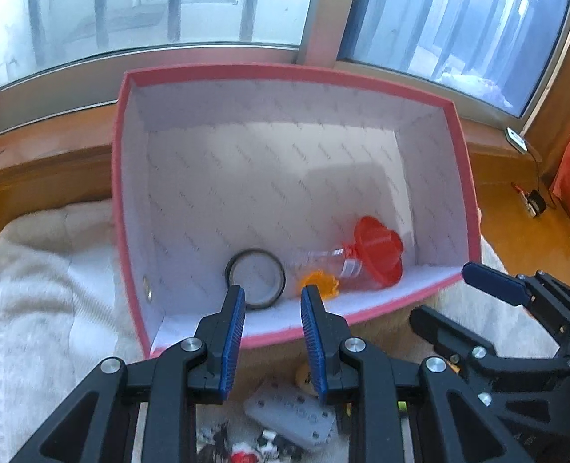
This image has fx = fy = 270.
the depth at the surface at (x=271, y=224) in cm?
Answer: 23.4 cm, roughly.
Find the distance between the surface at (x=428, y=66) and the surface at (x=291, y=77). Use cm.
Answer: That's roughly 35.4 cm.
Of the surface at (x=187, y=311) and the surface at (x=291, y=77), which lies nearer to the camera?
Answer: Going with the surface at (x=291, y=77).
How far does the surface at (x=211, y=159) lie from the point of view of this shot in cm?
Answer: It's 22.0 cm away.
